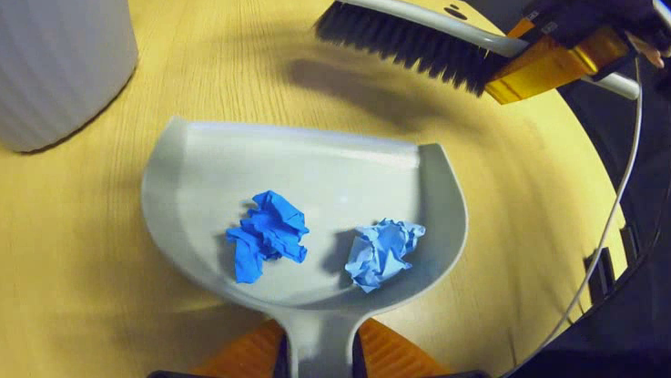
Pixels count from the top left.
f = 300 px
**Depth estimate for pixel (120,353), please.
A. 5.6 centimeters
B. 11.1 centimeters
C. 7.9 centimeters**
B. 11.1 centimeters

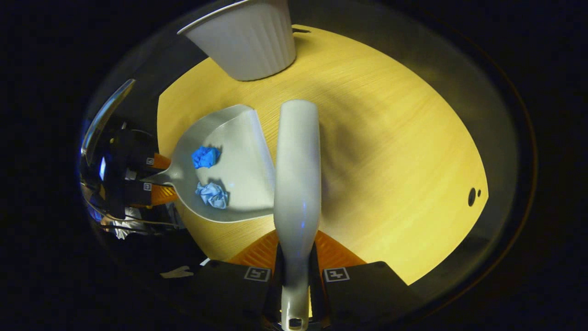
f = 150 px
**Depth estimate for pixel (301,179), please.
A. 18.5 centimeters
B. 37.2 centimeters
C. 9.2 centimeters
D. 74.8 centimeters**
C. 9.2 centimeters

